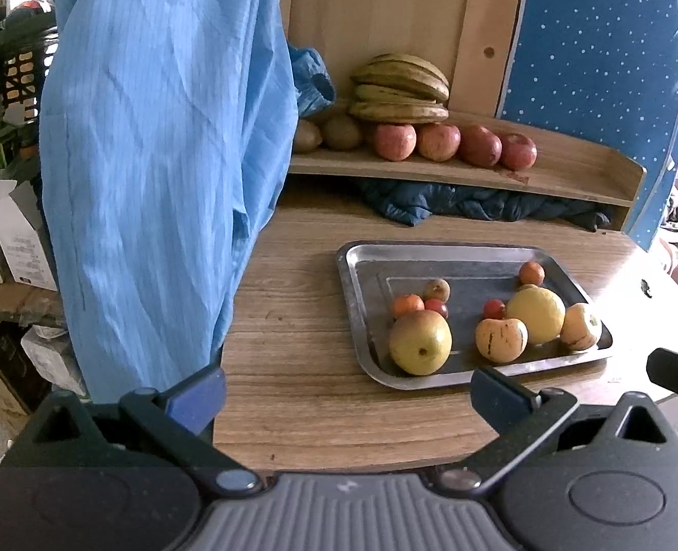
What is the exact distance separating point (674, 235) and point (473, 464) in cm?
199.6

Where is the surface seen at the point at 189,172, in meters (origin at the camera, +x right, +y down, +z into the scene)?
(-0.110, -0.075, 0.258)

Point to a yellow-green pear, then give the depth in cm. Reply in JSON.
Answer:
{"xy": [420, 341], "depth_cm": 28.4}

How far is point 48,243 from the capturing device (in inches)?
14.60

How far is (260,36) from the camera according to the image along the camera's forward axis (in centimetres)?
32.4

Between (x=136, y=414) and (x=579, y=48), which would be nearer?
(x=136, y=414)

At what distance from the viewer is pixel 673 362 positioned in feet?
0.433

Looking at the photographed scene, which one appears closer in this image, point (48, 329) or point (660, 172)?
point (48, 329)

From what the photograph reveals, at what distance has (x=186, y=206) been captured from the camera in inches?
10.29

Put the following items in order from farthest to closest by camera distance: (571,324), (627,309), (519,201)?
1. (519,201)
2. (627,309)
3. (571,324)

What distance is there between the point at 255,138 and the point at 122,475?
15.77 inches

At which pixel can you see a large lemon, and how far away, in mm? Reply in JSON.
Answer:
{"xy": [537, 314], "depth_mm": 327}

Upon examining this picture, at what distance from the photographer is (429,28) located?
1.596 feet

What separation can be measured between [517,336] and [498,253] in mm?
190

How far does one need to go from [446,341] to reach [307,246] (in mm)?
221

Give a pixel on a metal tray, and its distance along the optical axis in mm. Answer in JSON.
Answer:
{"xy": [360, 290], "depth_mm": 396}

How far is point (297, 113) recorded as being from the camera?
0.447m

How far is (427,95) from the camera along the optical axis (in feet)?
1.622

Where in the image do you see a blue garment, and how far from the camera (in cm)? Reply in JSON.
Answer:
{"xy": [159, 135], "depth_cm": 24.2}

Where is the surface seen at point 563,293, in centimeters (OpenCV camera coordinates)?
(28.4, 2.2, 42.7)

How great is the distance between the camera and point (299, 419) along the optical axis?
0.891ft
